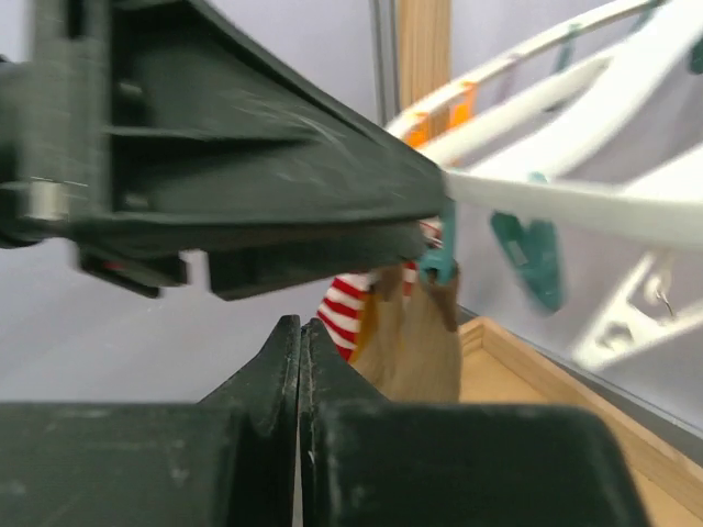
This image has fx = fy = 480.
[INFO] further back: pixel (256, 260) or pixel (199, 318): pixel (199, 318)
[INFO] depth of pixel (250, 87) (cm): 12.1
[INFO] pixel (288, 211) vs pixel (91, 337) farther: pixel (91, 337)
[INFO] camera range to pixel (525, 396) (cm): 63.4
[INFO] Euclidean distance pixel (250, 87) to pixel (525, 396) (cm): 61.2
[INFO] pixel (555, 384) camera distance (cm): 61.2
